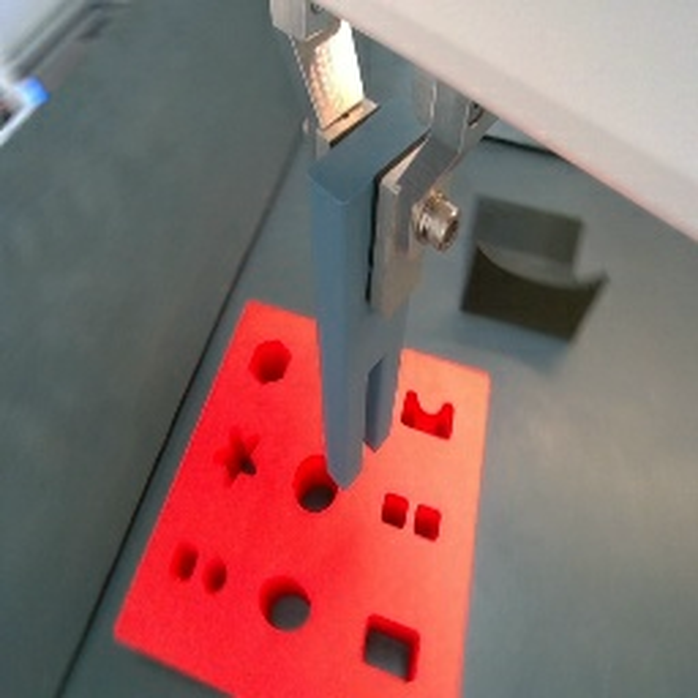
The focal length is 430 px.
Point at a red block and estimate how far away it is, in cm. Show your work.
Pixel: (235, 557)
Edge pixels: (179, 478), (471, 569)
Size in pixels = √((471 - 179)² + (569 - 478)²) = 306 px
Real size ≈ 22.6 cm
Depth = focal length × real size / size in pixels = 430 × 22.6 / 306 = 31.8 cm
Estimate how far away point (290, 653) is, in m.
0.28
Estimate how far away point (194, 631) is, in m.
0.29
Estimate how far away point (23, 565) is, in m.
0.31
